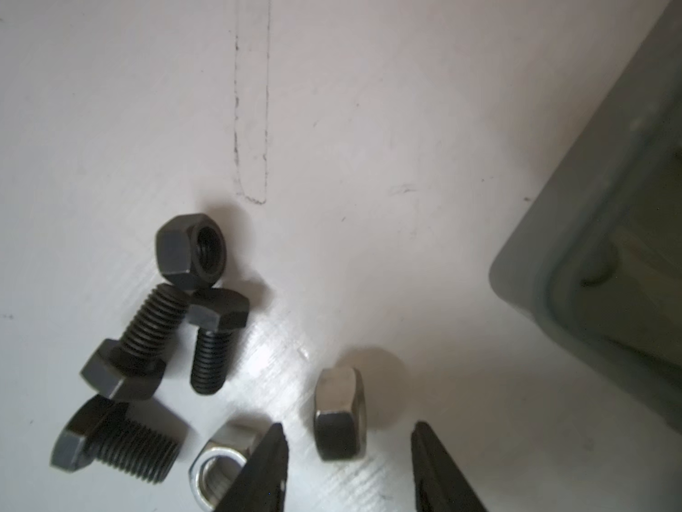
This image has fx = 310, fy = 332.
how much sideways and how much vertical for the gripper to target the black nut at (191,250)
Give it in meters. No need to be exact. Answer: 0.05 m to the left; 0.05 m up
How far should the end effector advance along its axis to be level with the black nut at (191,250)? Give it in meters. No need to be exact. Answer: 0.02 m
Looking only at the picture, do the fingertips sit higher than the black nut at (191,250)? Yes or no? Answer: no
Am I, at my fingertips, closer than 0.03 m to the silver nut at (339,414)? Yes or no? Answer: yes
